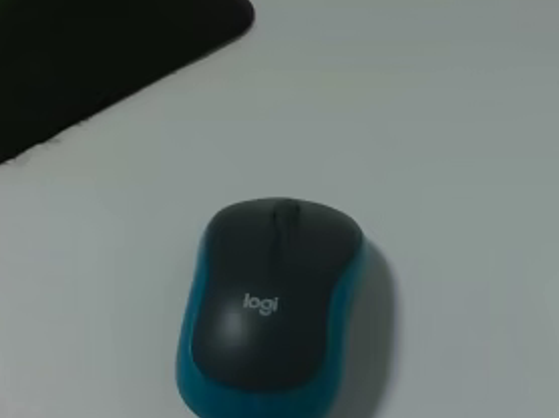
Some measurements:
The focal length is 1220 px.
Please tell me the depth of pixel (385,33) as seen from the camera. 528 mm
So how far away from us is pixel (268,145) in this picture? 487 mm
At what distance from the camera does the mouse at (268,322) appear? 386 mm
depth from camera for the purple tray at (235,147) no purple tray in view
